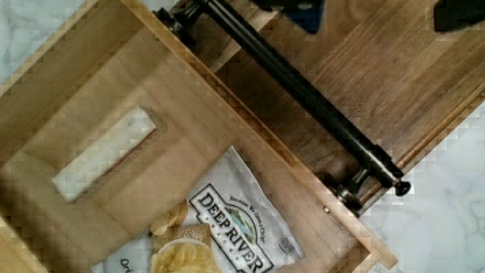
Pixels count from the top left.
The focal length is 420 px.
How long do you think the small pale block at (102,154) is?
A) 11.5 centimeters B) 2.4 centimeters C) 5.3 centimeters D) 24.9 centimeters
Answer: A
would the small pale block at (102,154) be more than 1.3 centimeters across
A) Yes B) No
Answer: A
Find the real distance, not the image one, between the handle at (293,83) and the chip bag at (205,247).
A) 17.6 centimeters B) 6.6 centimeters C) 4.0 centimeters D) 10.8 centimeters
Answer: A
